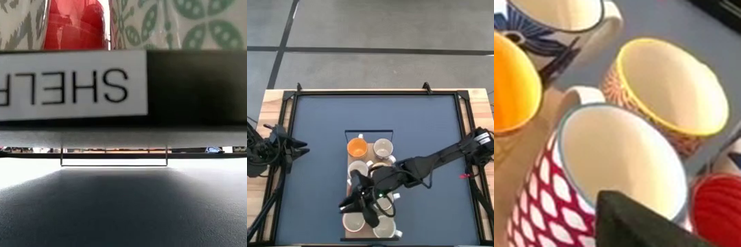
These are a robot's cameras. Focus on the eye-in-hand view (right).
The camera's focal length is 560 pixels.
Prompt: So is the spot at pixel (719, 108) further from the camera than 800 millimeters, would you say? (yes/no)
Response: no

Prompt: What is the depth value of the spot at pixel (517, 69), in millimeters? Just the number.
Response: 336

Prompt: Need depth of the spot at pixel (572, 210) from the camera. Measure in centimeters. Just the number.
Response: 31

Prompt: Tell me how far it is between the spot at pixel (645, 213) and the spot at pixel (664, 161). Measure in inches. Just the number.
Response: 10

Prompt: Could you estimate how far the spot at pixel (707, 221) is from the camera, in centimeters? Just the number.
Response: 38

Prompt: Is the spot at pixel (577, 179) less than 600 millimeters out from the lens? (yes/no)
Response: yes

